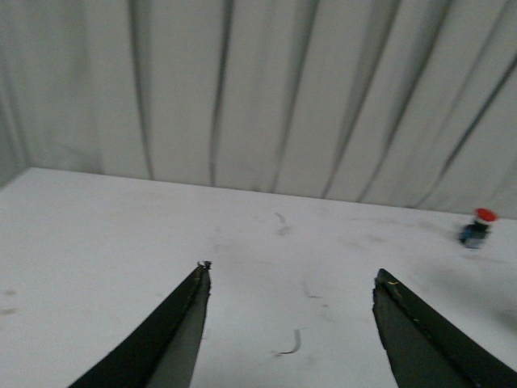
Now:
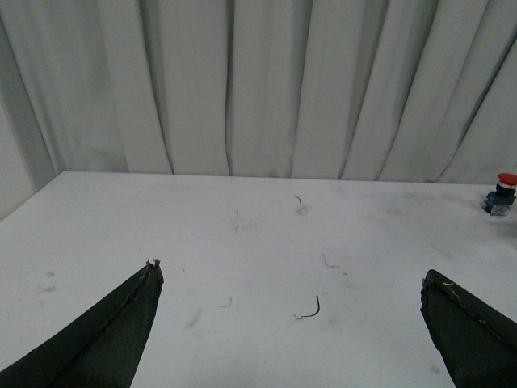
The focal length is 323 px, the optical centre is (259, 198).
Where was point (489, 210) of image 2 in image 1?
[464, 242]
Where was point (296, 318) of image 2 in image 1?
[275, 354]
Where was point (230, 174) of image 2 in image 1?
[212, 184]
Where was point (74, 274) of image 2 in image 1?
[38, 293]
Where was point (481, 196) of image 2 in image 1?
[457, 226]
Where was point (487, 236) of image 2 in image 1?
[461, 270]
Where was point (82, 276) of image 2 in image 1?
[47, 297]
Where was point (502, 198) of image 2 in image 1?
[477, 232]
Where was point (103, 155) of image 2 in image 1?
[77, 154]
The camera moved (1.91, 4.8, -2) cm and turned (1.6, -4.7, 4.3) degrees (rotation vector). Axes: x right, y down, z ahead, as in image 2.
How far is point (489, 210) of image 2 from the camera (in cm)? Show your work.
Same point in image 1: (464, 242)
Lens distortion: small
With the camera's turn undone = (464, 242) rotated by (-1.6, 4.7, -4.3) degrees = (507, 237)
Disparity in y = 237 − 210 = 27 px
Pixels from centre = 237 − 198 = 39 px
Depth = (focal length × move down − pixels from centre × move ahead) / disparity = (323 × 4.8 − 39 × (-2)) / 27 = (1550.4 − (-78)) / 27 = 1628.4 / 27 = 60.3 cm
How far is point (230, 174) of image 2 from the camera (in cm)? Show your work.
Same point in image 1: (212, 184)
Lens distortion: small
With the camera's turn undone = (212, 184) rotated by (-1.6, 4.7, -4.3) degrees = (238, 196)
Disparity in y = 196 − 174 = 22 px
Pixels from centre = 196 − 198 = -2 px
Depth = (focal length × move down − pixels from centre × move ahead) / disparity = (323 × 4.8 − (-2) × (-2)) / 22 = (1550.4 − 4) / 22 = 1546.4 / 22 = 70.3 cm
